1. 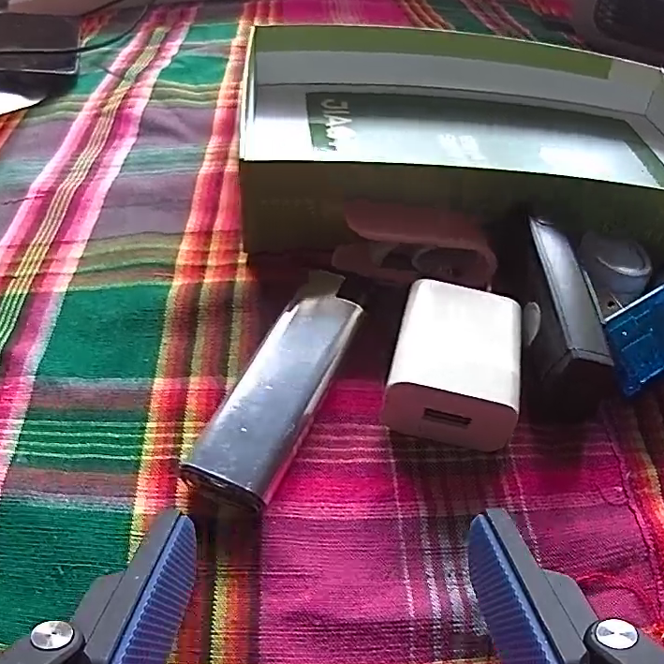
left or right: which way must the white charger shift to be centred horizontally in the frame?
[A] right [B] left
B

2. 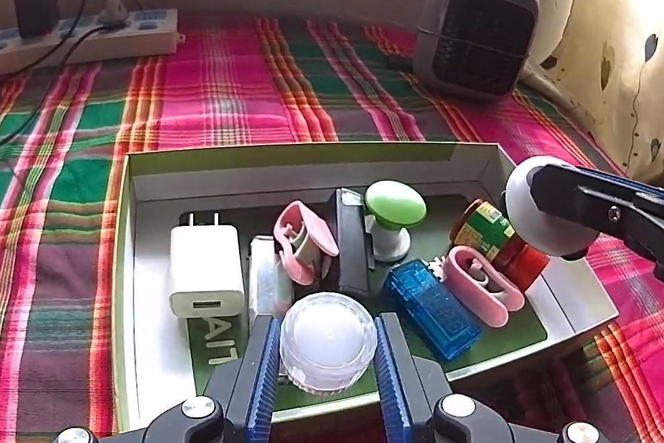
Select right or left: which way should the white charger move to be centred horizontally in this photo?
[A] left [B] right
B

